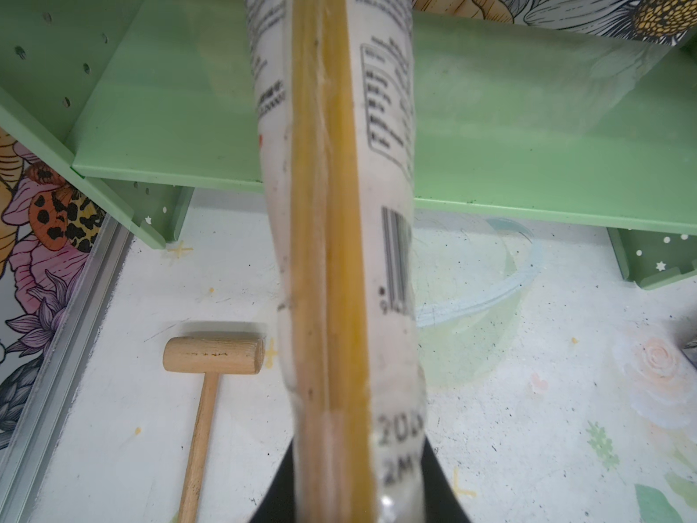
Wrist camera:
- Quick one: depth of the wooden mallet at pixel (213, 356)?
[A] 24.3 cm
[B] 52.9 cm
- [A]
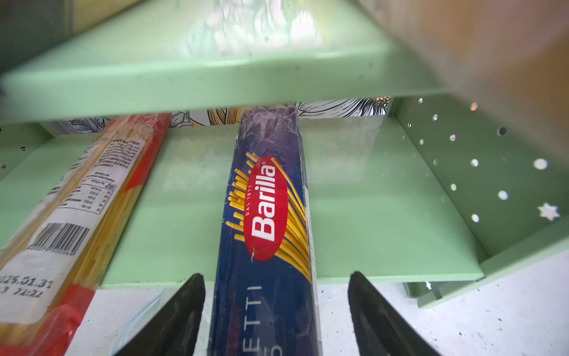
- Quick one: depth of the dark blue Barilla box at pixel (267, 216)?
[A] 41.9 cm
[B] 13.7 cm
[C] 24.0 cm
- [B]
